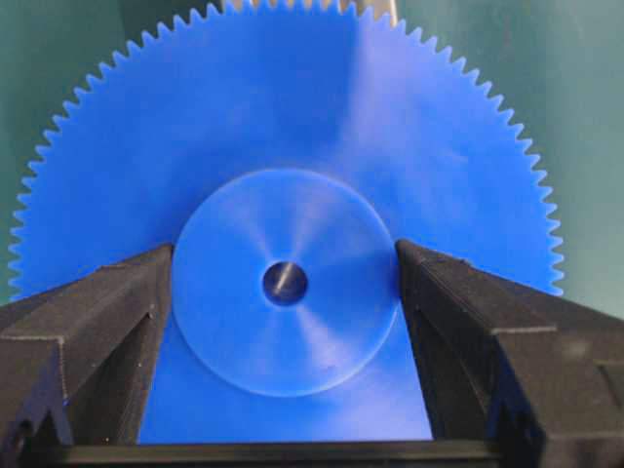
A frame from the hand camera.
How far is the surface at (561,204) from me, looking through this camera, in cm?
The depth is 26.2 cm.

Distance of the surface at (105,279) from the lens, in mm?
133 mm.

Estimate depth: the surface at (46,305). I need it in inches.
Somewhere near 4.5 in.

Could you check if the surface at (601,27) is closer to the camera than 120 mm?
no

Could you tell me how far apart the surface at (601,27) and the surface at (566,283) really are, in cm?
Best guess: 10.6 cm.

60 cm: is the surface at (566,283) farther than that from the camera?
no

